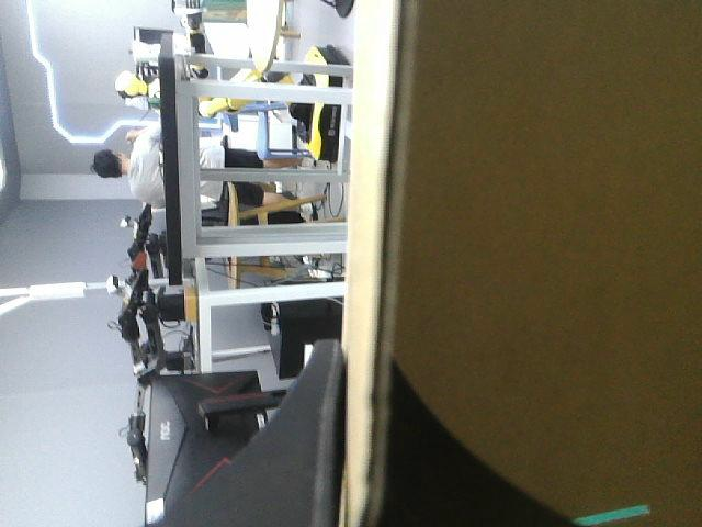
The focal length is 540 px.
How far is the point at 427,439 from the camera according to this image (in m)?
0.077

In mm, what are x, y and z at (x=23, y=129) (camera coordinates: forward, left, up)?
(4820, 2836, 946)

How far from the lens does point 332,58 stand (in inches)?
137.91

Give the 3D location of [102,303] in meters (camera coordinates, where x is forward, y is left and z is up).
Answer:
(3.996, 1.782, -0.491)

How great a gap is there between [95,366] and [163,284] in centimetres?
161.4

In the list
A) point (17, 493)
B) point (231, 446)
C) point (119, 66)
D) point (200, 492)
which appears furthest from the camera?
point (119, 66)

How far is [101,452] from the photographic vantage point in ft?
9.453

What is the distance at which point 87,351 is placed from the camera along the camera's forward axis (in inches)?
139.45

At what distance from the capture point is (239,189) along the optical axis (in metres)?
3.584

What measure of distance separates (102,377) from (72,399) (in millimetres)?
211

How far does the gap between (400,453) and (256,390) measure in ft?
7.058

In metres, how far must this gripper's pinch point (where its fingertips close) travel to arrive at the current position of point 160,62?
1.725

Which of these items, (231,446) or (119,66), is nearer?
(231,446)

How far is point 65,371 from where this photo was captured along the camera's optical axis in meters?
3.378

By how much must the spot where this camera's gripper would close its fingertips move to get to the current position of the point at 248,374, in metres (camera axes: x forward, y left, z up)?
(2.050, 0.392, -0.521)

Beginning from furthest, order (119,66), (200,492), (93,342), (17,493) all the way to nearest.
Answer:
(119,66) → (93,342) → (17,493) → (200,492)

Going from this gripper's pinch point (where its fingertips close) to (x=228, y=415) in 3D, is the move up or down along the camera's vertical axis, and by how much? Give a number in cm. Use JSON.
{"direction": "down", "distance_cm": 60.0}

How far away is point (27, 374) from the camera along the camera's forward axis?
332.3 cm

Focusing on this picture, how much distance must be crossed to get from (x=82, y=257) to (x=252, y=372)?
2.825 m

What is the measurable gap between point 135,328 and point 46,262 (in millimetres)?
2658

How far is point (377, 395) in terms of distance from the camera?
0.293 ft

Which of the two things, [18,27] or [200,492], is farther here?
[18,27]

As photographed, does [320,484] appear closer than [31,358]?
Yes

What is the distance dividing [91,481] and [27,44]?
3.627m

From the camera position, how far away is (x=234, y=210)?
3.327 m

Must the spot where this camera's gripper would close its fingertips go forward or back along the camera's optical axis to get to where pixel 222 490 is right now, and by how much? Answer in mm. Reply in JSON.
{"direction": "back", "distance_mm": 54}

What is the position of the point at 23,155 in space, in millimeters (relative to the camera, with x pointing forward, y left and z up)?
(4914, 2892, 728)
